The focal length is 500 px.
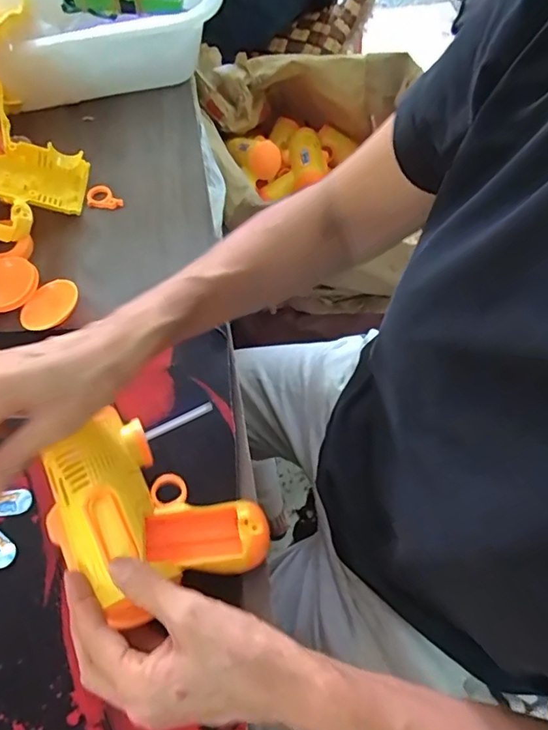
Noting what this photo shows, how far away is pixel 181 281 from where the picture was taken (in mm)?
321

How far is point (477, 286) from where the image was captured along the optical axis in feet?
0.78

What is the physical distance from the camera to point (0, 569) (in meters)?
0.34

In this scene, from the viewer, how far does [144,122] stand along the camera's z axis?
55.9 cm

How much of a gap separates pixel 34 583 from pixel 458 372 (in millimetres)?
309

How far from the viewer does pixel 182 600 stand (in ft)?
0.86

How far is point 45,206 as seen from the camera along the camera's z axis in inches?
18.37

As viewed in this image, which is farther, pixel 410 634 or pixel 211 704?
pixel 410 634

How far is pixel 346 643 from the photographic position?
0.47m

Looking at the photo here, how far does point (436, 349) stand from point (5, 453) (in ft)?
0.81

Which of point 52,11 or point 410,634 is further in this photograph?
point 52,11

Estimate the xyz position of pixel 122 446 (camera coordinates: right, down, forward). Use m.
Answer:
(-0.105, 0.056, 0.337)

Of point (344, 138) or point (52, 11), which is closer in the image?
point (52, 11)

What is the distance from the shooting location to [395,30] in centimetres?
178.4

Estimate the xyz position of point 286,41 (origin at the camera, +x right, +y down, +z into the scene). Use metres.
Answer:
(0.021, -0.641, 0.999)

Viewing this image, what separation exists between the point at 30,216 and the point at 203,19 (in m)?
0.27

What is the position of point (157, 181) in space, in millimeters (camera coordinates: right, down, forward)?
(-123, -192, 517)

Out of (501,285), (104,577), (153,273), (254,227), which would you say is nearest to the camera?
(501,285)

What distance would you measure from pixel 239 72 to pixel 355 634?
84.4cm

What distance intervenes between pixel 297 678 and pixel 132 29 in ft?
1.82

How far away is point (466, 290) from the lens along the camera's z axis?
9.61 inches

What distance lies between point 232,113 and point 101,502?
0.75m

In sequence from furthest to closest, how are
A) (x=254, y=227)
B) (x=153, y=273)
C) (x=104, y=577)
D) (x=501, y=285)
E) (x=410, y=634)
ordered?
1. (x=153, y=273)
2. (x=410, y=634)
3. (x=254, y=227)
4. (x=104, y=577)
5. (x=501, y=285)
